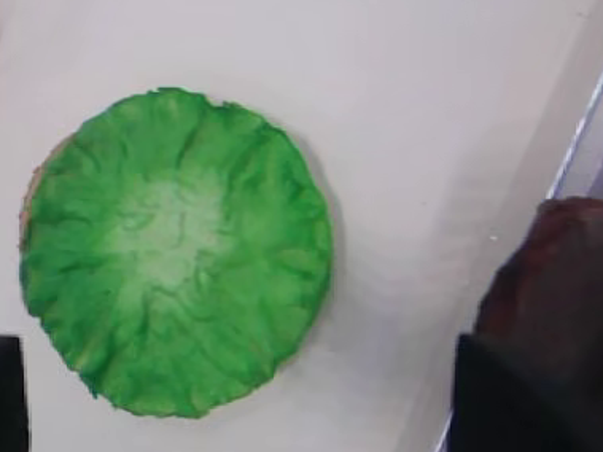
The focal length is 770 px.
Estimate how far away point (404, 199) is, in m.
0.299
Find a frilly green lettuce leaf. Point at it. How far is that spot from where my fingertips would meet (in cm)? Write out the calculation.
Where the fingertips would meet: at (237, 384), depth ~ 12.2 cm
Frilly green lettuce leaf: at (178, 250), depth ~ 29.3 cm
Forward = object depth - fingertip depth = 29.3 - 12.2 = 17.1 cm
Right of the fingertips ~ -2.3 cm
Down from the fingertips ~ -1.6 cm
Total distance = sqrt(forward**2 + right**2 + down**2) = sqrt(17.1**2 + (-2.3)**2 + (-1.6)**2) = 17.3 cm
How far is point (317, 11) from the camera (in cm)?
30.1
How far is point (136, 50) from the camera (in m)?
0.311
